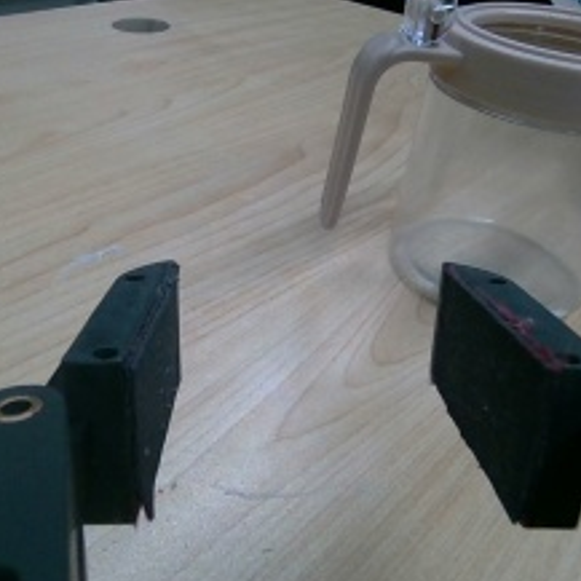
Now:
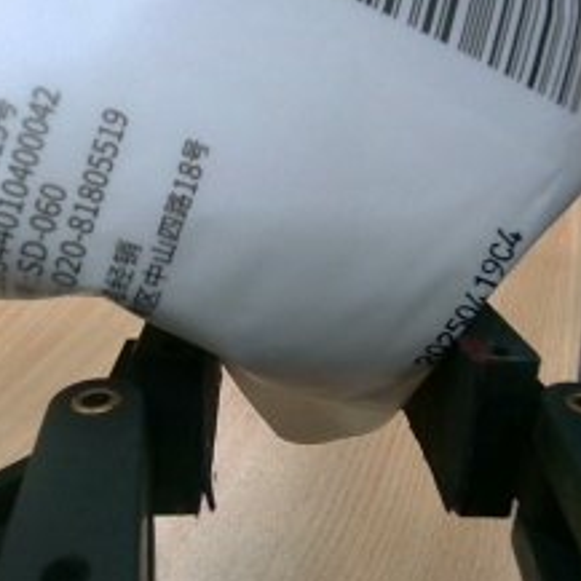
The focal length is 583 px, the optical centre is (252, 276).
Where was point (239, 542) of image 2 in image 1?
out of view
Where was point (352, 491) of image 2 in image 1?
out of view
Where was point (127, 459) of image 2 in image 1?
on the gripper
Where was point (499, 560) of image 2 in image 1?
out of view
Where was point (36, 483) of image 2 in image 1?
on the gripper
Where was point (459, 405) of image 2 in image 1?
on the gripper
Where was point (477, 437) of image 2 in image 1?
on the gripper
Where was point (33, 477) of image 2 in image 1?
on the gripper
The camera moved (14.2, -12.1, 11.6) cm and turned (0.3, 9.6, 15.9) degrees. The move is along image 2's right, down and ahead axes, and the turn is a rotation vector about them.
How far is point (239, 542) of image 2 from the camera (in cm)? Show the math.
Same point in image 1: out of view, so can't triangulate
Estimated depth: about 16.1 cm
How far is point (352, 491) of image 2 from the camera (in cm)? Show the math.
Same point in image 1: out of view, so can't triangulate
Estimated depth: about 17.2 cm
